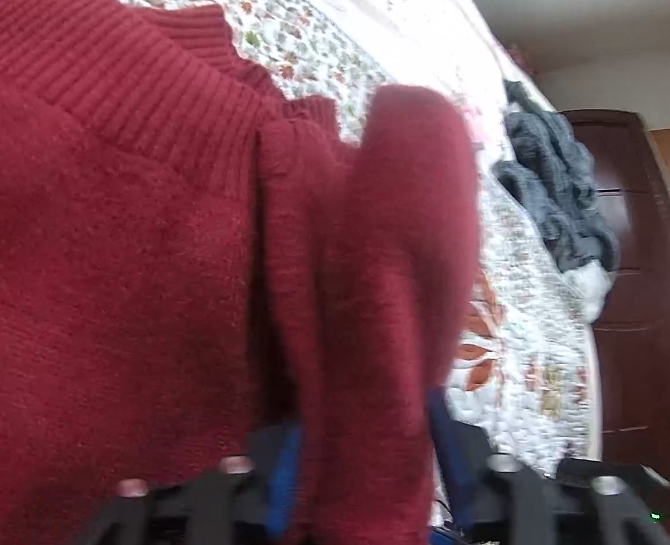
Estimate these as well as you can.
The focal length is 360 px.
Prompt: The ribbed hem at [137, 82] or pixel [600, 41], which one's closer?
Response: The ribbed hem at [137, 82].

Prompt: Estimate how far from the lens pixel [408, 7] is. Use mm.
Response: 419 millimetres.

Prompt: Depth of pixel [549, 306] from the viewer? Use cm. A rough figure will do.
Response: 61 centimetres.

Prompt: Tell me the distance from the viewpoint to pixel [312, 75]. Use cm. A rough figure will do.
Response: 23 centimetres.

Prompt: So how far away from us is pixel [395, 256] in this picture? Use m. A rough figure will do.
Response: 0.11 metres.

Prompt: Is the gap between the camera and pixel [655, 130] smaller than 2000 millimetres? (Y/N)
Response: Y.

